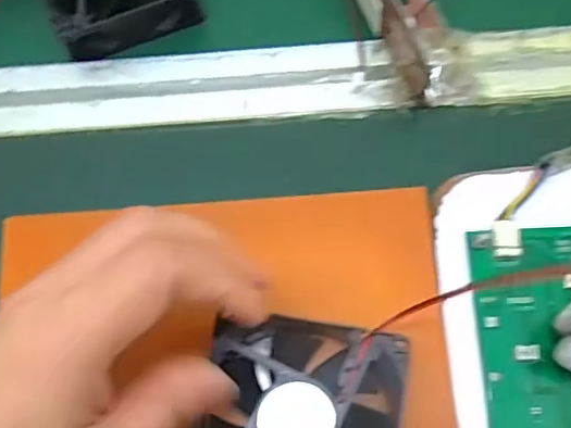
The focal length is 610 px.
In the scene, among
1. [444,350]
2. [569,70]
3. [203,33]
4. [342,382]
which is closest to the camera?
[342,382]

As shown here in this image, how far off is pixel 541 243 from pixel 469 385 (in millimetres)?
74

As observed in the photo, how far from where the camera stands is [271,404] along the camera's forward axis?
9.15 inches

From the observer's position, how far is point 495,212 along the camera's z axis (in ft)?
0.946

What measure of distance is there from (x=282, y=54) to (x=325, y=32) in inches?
3.75

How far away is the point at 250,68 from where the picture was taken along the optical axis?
0.341 metres

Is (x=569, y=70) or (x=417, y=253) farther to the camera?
(x=569, y=70)

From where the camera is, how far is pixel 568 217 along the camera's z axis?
0.286 metres

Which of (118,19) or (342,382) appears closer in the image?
(342,382)

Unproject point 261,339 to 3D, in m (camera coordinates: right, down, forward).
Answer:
(-0.010, 0.055, 0.258)

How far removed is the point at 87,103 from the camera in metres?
0.350

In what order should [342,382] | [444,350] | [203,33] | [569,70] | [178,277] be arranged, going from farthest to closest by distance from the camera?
1. [203,33]
2. [569,70]
3. [444,350]
4. [342,382]
5. [178,277]

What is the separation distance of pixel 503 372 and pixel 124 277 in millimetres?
174

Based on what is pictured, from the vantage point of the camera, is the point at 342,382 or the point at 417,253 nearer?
the point at 342,382

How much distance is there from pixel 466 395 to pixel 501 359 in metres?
0.023

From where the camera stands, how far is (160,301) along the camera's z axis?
0.183 meters

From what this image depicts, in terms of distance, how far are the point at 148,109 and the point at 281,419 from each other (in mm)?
193

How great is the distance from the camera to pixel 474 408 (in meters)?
0.259

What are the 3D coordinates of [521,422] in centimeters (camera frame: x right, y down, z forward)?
(10.2, 9.0, 25.5)

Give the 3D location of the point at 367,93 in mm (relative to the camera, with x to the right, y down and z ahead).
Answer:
(44, -63, 339)

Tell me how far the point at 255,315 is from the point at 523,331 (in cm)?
13.2

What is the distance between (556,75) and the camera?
1.098 feet

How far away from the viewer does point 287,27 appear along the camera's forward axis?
423 millimetres
